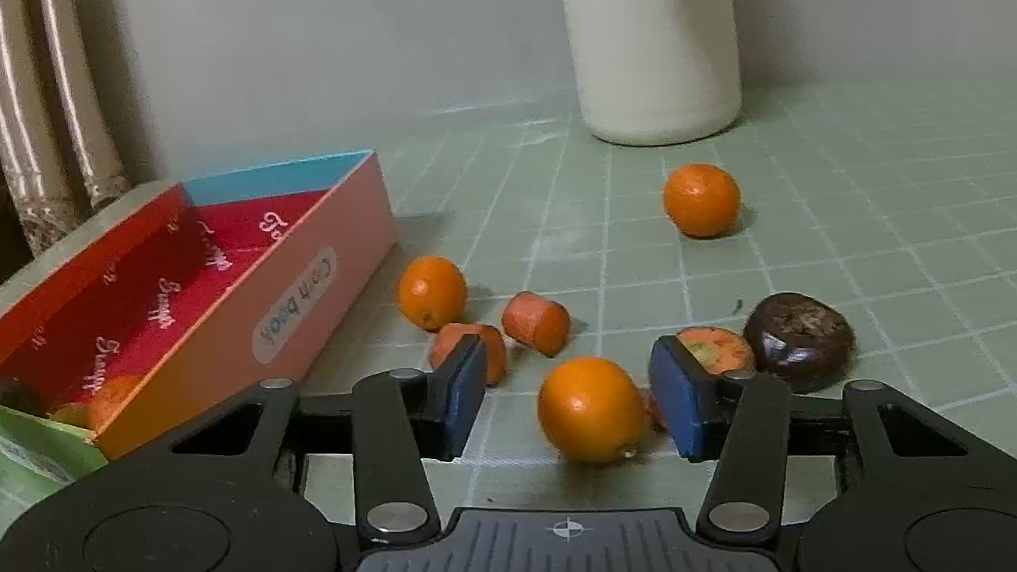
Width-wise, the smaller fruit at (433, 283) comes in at 3.0 centimetres.
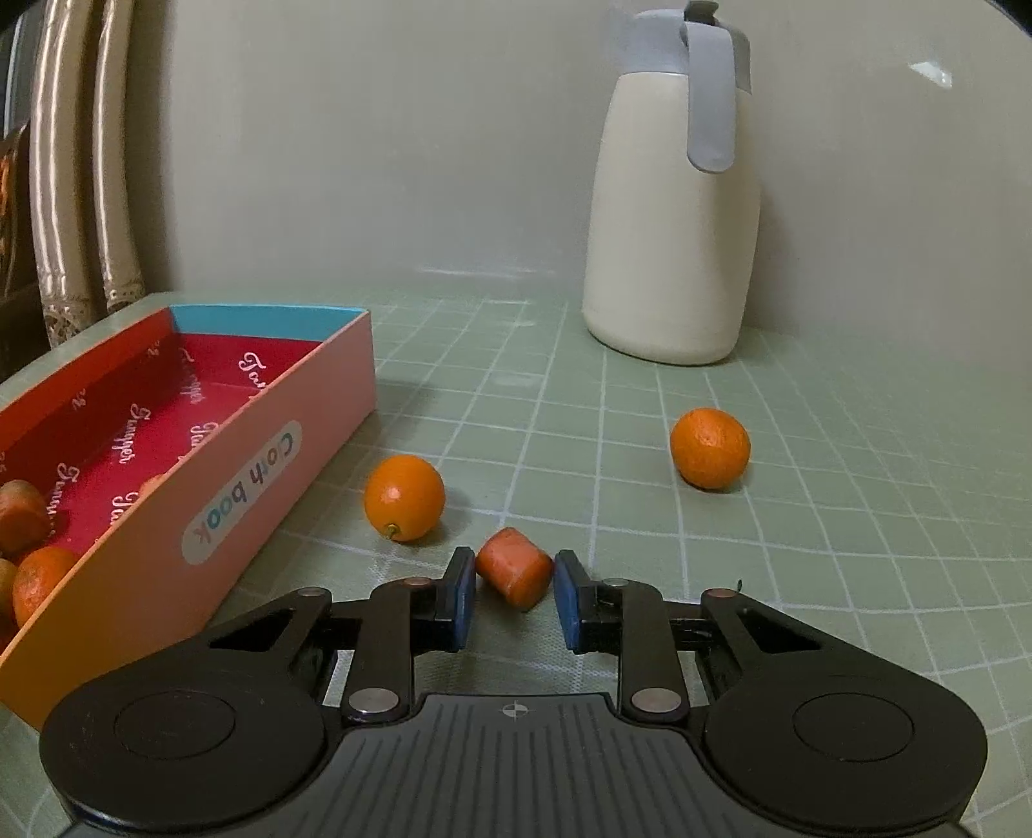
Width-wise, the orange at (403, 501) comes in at 3.0 centimetres.
